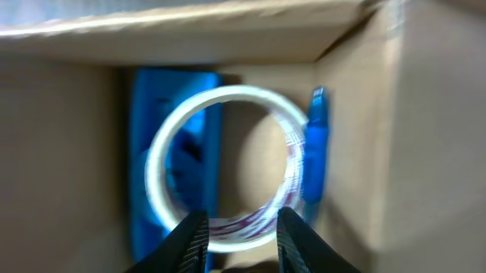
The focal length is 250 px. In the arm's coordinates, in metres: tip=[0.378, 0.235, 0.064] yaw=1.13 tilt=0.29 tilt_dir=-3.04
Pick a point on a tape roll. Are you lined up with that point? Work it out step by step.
Tape roll: pixel (238, 234)
Spot straight below the gripper: (257, 168)
Gap right in the image ≈ -0.007 m
Gap up in the image ≈ -0.030 m
Image right, in the arm's axes = (cos(yaw), sin(yaw)) = (cos(1.13), sin(1.13)) = (0.427, 0.904)
Image up, in the arm's axes = (-sin(yaw), cos(yaw)) = (-0.904, 0.427)
Move = gap right * image right + gap up * image up = -0.007 * (0.427, 0.904) + (-0.030) * (-0.904, 0.427) = (0.024, -0.019) m
Target = tip + move = (0.378, 0.235) + (0.024, -0.019) = (0.402, 0.216) m
Length of the move = sqrt(0.024^2 + (-0.019)^2) = 0.031 m
Lined up (within 0.02 m)? 0.031 >= 0.02, so no
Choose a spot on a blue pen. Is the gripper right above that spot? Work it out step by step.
Blue pen: pixel (317, 125)
Spot straight below the gripper: (257, 168)
Gap right in the image ≈ 0.030 m
Gap up in the image ≈ 0.036 m
Image right, in the arm's axes = (cos(yaw), sin(yaw)) = (cos(1.13), sin(1.13)) = (0.427, 0.904)
Image up, in the arm's axes = (-sin(yaw), cos(yaw)) = (-0.904, 0.427)
Move = gap right * image right + gap up * image up = 0.030 * (0.427, 0.904) + 0.036 * (-0.904, 0.427) = (-0.020, 0.042) m
Target = tip + move = (0.378, 0.235) + (-0.020, 0.042) = (0.358, 0.277) m
Length of the move = sqrt((-0.020)^2 + 0.042^2) = 0.047 m
Lined up (within 0.02 m)? 0.047 >= 0.02, so no
